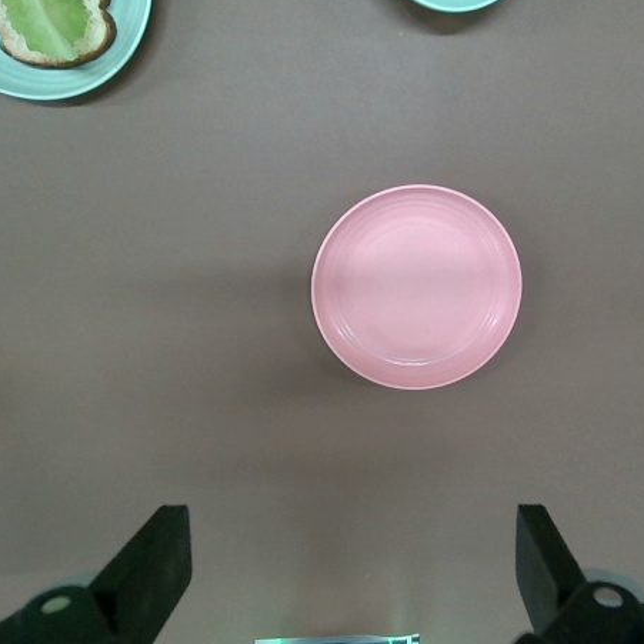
Q: So if I just push forward from here, do I pass within 4 centimeters of the pink plate @ (416, 273)? Write 1 for yes and 0 for no.
A: 0
Q: How far ahead along the tool axis is the pink plate @ (416, 273) from the TCP, in centimetres?
A: Still 38.1 centimeters.
